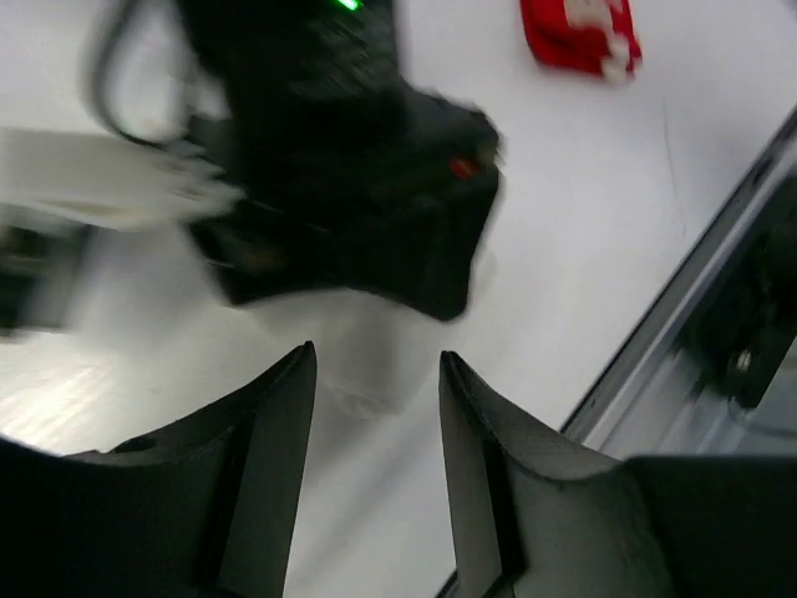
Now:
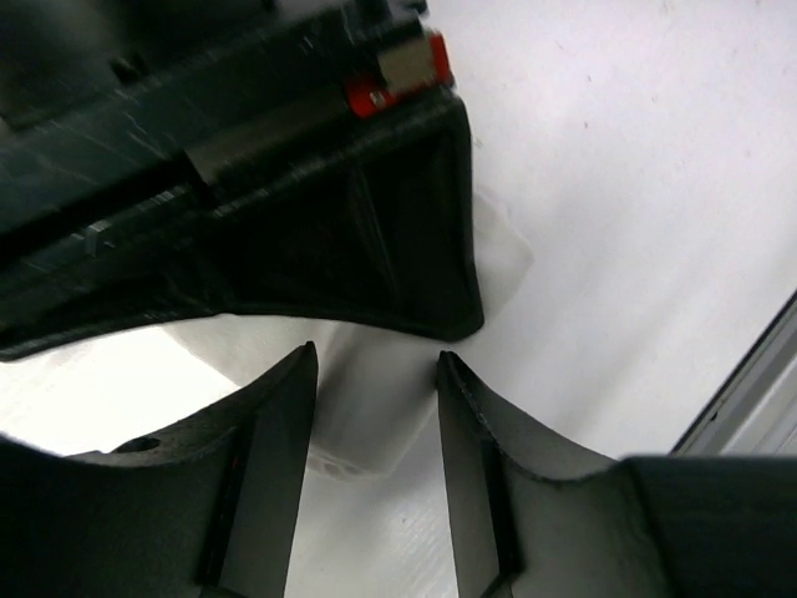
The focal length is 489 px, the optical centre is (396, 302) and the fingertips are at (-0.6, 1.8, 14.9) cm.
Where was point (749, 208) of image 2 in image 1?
[615, 256]
